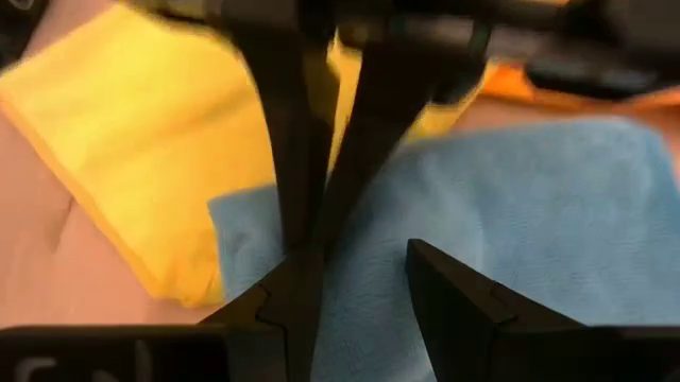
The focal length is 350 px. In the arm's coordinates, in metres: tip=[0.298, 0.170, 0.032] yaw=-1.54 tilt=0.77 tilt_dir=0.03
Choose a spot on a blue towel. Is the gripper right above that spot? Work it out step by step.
Blue towel: pixel (544, 201)
Going straight down, the gripper lands at: (366, 265)
Error right in the image ≈ 0.079 m
Error up in the image ≈ 0.030 m
Image right, in the arm's axes = (cos(yaw), sin(yaw)) = (cos(-1.54), sin(-1.54)) = (0.031, -1.000)
Image up, in the arm's axes = (-sin(yaw), cos(yaw)) = (1.000, 0.031)
Move = error right × image right + error up × image up = 0.079 × (0.031, -1.000) + 0.030 × (1.000, 0.031) = (0.032, -0.078) m
Goal = tip + move = (0.298, 0.170) + (0.032, -0.078) = (0.330, 0.092) m
Distance to move = √(0.032² + (-0.078)²) = 0.084 m
Lined up (within 0.02 m)? 0.084 ≥ 0.02, so no
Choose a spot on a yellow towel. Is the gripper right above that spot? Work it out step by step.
Yellow towel: pixel (131, 105)
Going straight down, the gripper lands at: (366, 265)
Error right in the image ≈ -0.121 m
Error up in the image ≈ 0.089 m
Image right, in the arm's axes = (cos(yaw), sin(yaw)) = (cos(-1.54), sin(-1.54)) = (0.031, -1.000)
Image up, in the arm's axes = (-sin(yaw), cos(yaw)) = (1.000, 0.031)
Move = error right × image right + error up × image up = -0.121 × (0.031, -1.000) + 0.089 × (1.000, 0.031) = (0.085, 0.124) m
Goal = tip + move = (0.298, 0.170) + (0.085, 0.124) = (0.383, 0.294) m
Distance to move = √(0.085² + 0.124²) = 0.150 m
Lined up (within 0.02 m)? 0.150 ≥ 0.02, so no
